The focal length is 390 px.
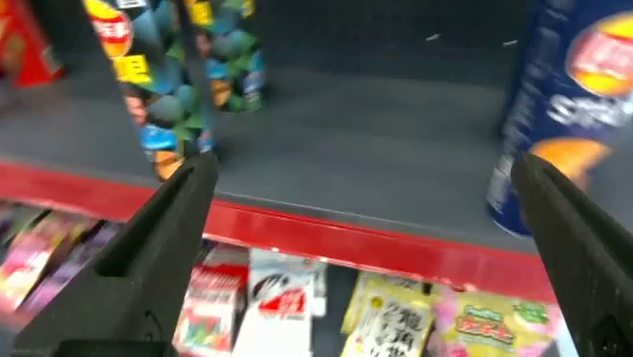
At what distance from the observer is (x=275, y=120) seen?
1.611ft

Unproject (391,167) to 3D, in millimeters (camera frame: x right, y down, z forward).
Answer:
(79, -11, 402)

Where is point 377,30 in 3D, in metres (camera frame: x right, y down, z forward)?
(0.085, -0.205, 0.536)

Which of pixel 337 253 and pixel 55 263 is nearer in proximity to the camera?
pixel 337 253

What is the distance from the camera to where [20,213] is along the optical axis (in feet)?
3.238

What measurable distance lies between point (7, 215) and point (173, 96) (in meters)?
0.938

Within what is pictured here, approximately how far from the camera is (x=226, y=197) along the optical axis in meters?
0.380

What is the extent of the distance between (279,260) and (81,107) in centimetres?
42.0

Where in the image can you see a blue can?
[582, 96]

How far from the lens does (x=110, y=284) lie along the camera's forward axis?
0.080 m

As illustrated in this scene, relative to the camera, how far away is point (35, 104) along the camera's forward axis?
56.7 cm

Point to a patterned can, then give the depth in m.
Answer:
(146,72), 0.304 m

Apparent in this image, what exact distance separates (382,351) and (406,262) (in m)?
0.390

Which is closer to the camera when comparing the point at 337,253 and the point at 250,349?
the point at 337,253

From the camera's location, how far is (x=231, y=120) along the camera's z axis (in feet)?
1.630

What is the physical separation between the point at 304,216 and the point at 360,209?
5.2 centimetres

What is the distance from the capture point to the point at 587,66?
21.9 centimetres

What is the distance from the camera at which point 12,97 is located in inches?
23.29

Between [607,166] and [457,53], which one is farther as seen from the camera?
[457,53]
